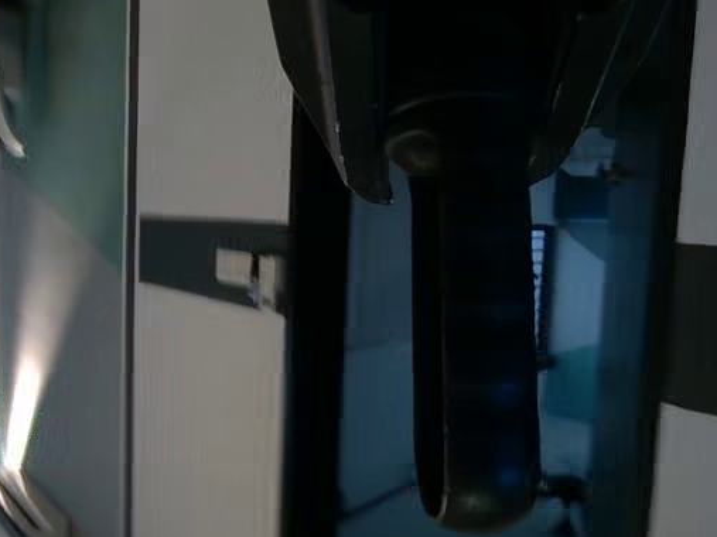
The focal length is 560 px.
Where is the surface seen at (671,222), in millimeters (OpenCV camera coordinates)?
(333, -49, 580)

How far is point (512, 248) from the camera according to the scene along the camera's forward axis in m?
0.064

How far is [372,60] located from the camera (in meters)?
0.063

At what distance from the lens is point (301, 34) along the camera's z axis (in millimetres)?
63

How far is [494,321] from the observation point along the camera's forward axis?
64mm

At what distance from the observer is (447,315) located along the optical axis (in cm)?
6.6

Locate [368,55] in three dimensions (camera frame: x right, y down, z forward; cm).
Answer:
(0.1, -2.4, 6.2)

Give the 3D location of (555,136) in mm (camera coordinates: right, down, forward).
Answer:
(26, -18, 74)

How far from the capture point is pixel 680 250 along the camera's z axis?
1.873ft

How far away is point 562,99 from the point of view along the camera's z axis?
69mm

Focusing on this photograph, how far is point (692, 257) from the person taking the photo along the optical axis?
56.2cm

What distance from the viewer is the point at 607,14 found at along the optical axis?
0.059 meters

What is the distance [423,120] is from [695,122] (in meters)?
0.597

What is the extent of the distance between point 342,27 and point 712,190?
602mm
